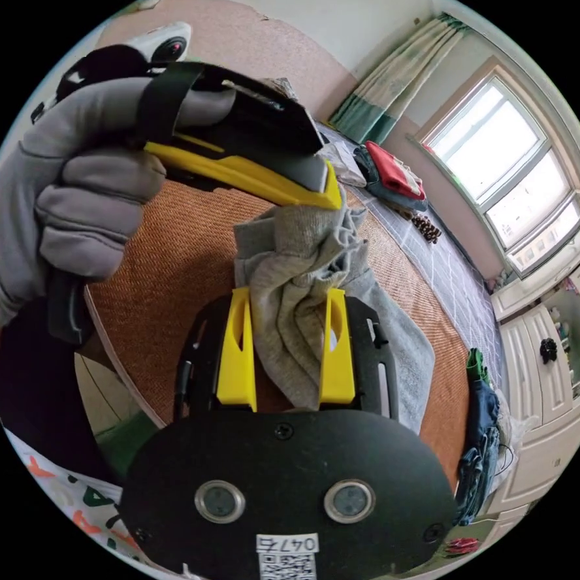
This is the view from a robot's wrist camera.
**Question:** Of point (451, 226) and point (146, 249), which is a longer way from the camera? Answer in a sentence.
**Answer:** Comparing point (146, 249) and point (451, 226), the more distant object is point (451, 226).

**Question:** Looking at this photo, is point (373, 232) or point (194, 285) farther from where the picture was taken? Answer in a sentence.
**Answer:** Ranking point (373, 232) and point (194, 285) by depth, the farther comes out as point (373, 232).

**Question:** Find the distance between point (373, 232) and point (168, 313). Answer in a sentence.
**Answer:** distance from point (373, 232) to point (168, 313) is roughly 51.7cm

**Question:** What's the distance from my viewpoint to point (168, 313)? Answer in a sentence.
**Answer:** The distance between the camera and point (168, 313) comes out to 17.5cm.

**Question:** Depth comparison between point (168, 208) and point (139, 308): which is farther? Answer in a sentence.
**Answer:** In this photo, of point (168, 208) and point (139, 308), the more distant one is point (168, 208).

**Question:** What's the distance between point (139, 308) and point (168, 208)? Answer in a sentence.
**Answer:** The estimated distance from point (168, 208) to point (139, 308) is 15.6cm.

